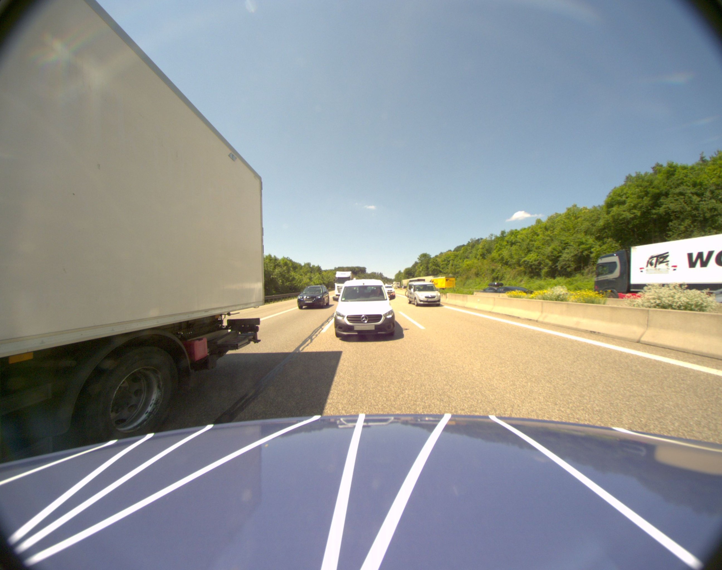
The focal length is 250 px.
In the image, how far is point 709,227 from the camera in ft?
88.4

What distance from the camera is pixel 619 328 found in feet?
21.7

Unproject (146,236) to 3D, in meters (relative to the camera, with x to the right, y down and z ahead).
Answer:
(-2.19, -0.52, 2.58)

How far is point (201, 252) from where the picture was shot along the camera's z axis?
3.43 metres

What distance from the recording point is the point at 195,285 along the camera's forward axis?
328 cm

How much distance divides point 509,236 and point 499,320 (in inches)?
2930

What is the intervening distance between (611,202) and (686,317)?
1719 inches

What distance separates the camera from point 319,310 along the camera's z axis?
17526mm

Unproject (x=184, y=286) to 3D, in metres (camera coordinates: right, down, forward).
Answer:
(-2.17, -0.02, 3.09)

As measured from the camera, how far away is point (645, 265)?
16054mm

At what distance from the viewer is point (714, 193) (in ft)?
89.2

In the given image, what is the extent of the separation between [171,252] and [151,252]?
0.92 ft

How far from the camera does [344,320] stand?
692cm

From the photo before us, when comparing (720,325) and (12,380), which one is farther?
(720,325)

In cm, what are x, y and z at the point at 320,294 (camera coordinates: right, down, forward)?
(-307, 49, 1845)

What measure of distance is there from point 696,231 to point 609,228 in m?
10.0

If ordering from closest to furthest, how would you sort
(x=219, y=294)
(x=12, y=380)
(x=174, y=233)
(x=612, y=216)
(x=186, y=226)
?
1. (x=12, y=380)
2. (x=174, y=233)
3. (x=186, y=226)
4. (x=219, y=294)
5. (x=612, y=216)

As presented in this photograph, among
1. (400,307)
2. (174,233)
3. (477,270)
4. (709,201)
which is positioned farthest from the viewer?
(477,270)

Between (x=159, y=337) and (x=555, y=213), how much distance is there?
76.3 m

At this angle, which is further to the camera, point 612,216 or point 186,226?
point 612,216

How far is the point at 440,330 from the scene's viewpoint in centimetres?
917

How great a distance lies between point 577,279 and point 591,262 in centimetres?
407

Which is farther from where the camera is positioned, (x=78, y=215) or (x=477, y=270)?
(x=477, y=270)
